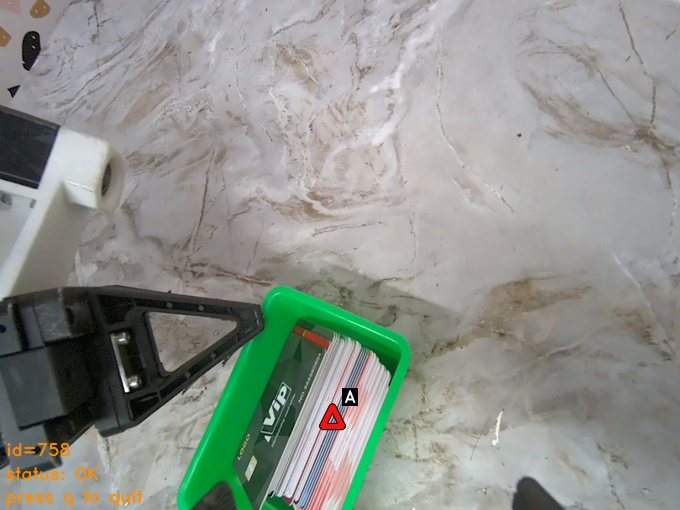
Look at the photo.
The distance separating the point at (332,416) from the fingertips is 90 mm.
